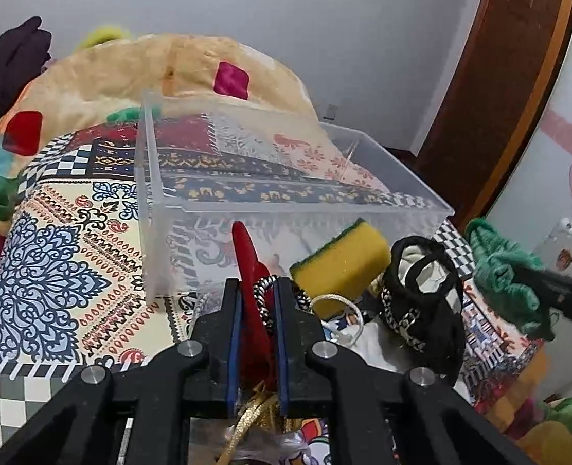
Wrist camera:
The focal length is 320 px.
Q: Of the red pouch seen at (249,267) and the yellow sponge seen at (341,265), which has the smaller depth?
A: red pouch
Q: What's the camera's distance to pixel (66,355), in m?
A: 0.126
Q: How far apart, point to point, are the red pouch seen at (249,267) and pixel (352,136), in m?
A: 0.285
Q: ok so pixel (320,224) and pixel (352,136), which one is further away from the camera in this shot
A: pixel (352,136)
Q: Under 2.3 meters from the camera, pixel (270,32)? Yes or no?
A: Yes
